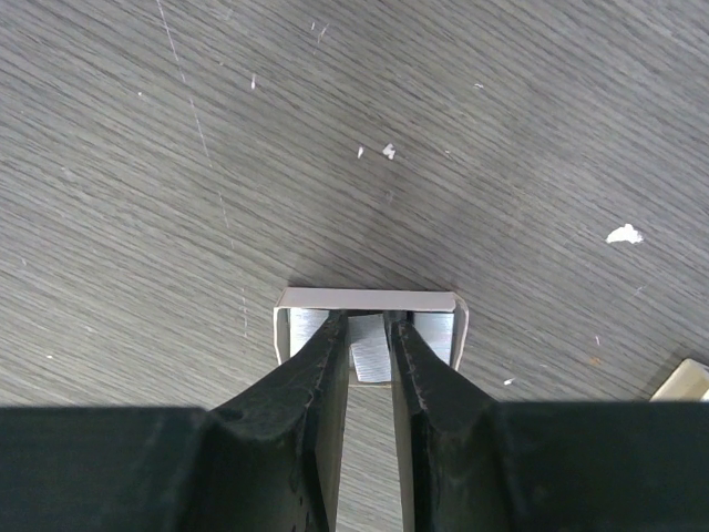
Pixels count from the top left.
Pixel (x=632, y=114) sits 5 inches from the camera.
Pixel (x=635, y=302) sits 6 inches from the camera.
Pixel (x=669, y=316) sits 6 inches from the camera.
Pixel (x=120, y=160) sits 6 inches from the camera.
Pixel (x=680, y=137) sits 5 inches from the camera.
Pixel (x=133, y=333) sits 7 inches from the camera.
